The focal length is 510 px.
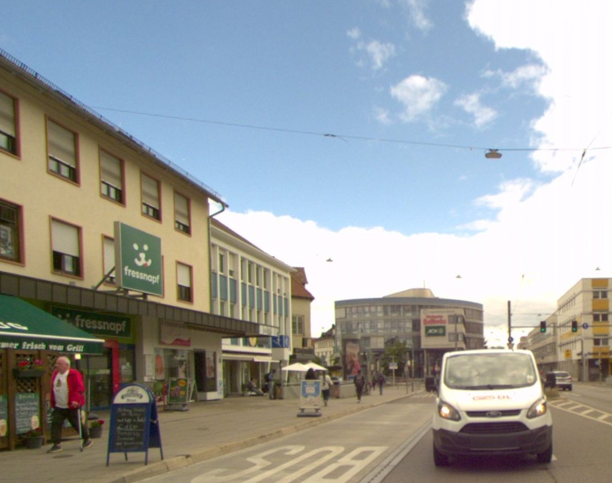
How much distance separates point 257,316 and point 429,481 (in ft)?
103

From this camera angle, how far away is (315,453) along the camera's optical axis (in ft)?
34.9

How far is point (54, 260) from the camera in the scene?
69.0 feet

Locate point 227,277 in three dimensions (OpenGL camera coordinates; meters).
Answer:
(-4.30, -2.35, -35.13)

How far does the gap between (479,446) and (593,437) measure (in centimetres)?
481

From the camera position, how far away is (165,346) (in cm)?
2263

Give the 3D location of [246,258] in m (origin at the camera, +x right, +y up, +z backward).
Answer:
(-3.39, -1.30, -37.54)

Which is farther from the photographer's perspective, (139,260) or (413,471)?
(139,260)

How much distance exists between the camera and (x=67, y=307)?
16081 mm

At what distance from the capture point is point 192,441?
12.2 metres

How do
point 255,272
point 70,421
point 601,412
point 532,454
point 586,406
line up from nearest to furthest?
point 532,454
point 70,421
point 601,412
point 586,406
point 255,272

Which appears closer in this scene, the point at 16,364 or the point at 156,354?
the point at 16,364

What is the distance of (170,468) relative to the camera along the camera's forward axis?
869 centimetres

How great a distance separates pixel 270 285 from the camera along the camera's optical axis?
135 feet

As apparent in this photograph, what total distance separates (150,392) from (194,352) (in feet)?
18.4

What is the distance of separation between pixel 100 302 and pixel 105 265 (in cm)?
431

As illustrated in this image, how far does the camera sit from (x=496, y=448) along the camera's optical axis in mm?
6667

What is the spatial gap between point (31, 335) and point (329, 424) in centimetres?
772

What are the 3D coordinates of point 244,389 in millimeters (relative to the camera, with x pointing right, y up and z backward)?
(-3925, -9788, -36160)

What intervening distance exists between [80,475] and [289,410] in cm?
1289

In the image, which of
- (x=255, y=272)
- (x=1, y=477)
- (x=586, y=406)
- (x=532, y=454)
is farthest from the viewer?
(x=255, y=272)

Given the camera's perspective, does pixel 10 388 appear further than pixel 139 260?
No

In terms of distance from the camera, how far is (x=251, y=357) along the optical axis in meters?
34.8
